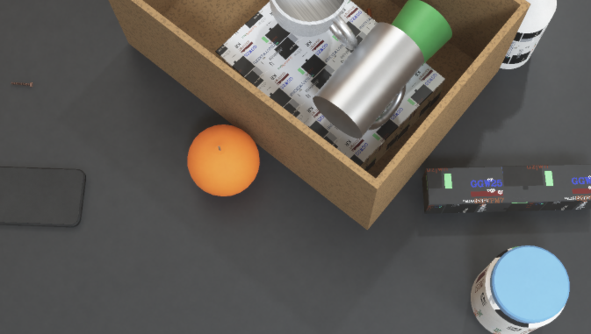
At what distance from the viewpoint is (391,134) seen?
0.957 m

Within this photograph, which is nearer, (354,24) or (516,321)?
(516,321)

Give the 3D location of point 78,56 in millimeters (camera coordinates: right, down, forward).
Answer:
(-271, -138, 1065)

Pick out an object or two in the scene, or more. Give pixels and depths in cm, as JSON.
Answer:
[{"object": "box", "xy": [510, 188], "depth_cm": 95.7}, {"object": "jar", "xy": [520, 291], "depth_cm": 84.8}]

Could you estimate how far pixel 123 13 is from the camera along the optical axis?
0.965 metres

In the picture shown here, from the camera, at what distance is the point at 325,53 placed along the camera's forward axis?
0.989 metres

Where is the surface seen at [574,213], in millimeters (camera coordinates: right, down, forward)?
(325, 54, 988)

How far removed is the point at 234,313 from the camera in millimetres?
962

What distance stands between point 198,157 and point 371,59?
22.7 centimetres

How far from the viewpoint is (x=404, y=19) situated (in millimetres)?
944

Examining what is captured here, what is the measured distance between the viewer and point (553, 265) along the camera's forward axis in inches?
33.69

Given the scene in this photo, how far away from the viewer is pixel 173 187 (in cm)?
101.0

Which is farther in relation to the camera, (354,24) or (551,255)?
(354,24)

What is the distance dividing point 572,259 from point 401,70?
1.017 ft

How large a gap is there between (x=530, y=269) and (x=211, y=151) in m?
0.363

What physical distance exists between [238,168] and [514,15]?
33.7 centimetres

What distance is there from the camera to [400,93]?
0.934m
